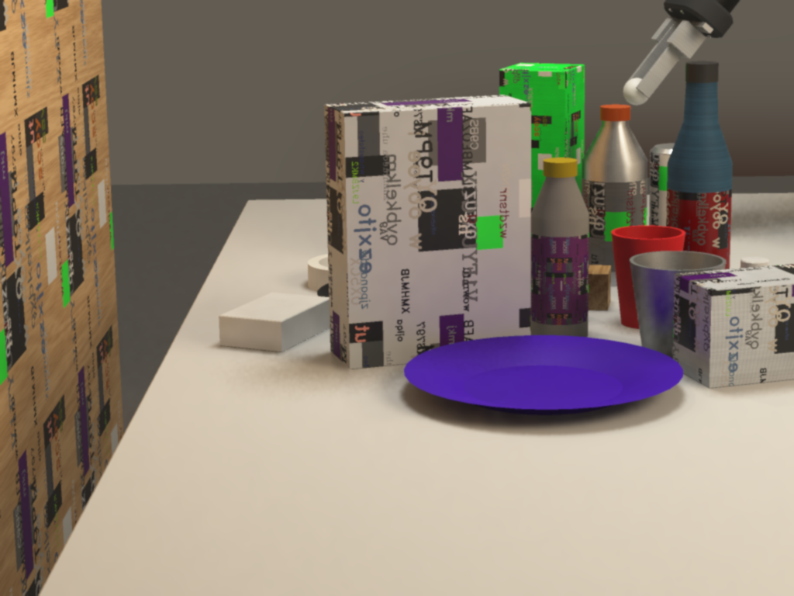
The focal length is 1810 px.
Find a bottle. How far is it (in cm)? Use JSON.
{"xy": [613, 183], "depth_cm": 177.9}
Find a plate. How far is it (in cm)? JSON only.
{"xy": [543, 373], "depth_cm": 147.7}
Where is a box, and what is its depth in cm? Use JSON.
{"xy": [426, 225], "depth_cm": 150.5}
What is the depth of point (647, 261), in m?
1.57
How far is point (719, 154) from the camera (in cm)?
165.6
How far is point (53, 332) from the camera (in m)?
1.96
